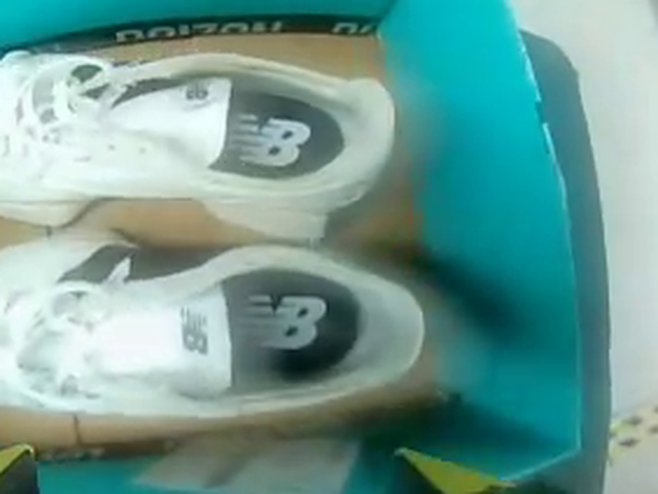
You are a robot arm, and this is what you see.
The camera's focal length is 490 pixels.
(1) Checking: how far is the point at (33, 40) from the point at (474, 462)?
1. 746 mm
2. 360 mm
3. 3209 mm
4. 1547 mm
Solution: 2.
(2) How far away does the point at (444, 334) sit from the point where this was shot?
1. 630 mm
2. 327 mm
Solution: 2.
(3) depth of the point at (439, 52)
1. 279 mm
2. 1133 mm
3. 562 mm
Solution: 1.
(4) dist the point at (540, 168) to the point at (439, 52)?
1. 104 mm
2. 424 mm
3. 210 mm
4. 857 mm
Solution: 1.
